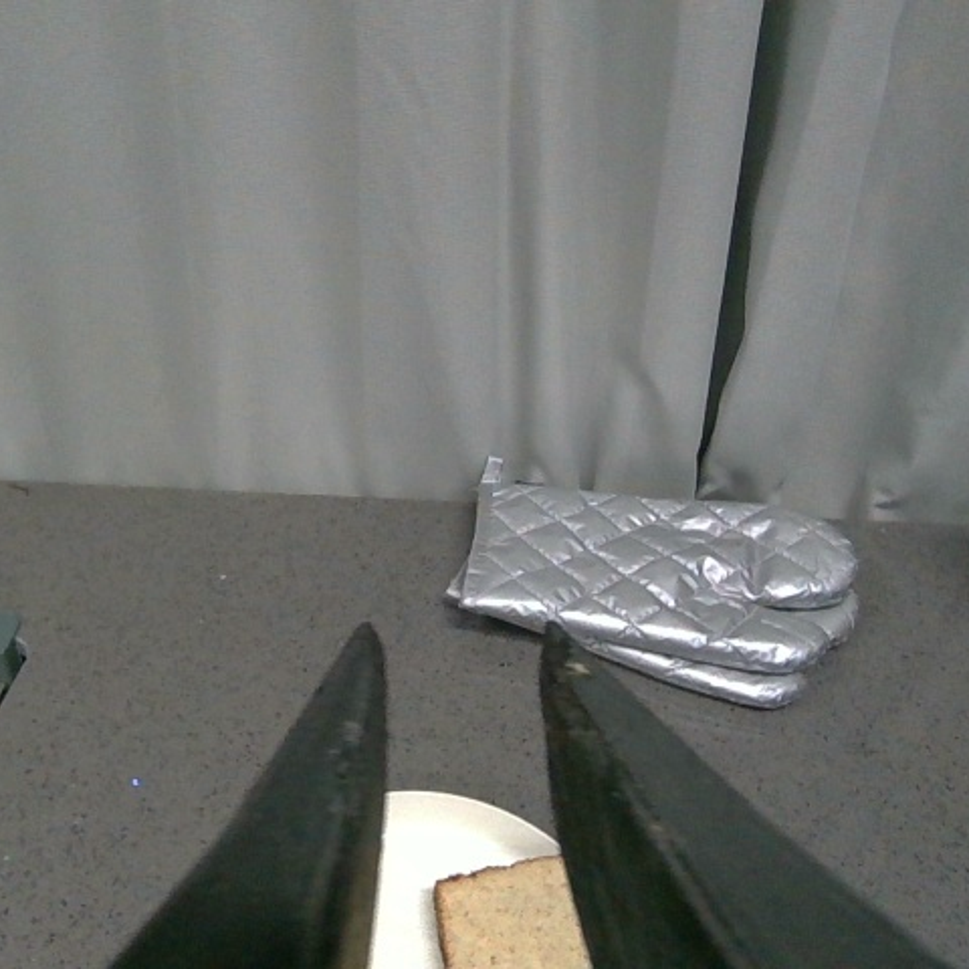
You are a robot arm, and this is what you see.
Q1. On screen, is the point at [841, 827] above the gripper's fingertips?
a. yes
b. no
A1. b

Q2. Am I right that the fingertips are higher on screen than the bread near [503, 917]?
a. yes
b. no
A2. a

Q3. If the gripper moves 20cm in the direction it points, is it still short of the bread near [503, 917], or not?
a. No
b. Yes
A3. a

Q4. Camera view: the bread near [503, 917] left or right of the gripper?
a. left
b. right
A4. b

